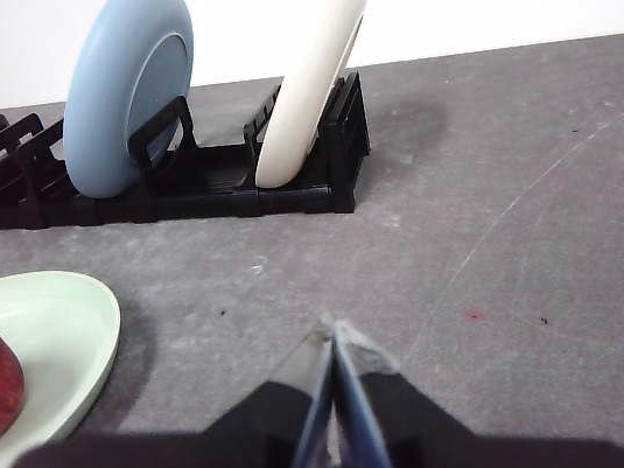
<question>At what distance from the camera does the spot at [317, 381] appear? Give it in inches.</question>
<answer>3.9 in.</answer>
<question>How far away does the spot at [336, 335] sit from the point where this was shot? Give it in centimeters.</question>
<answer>12.4 cm.</answer>
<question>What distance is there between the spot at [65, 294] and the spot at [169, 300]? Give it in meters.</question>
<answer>0.070 m.</answer>
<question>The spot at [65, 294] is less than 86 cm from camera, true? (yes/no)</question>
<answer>Yes.</answer>
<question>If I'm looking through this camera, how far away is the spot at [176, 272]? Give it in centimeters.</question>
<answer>40.1 cm.</answer>
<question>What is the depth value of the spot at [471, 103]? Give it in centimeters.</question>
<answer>56.5 cm.</answer>
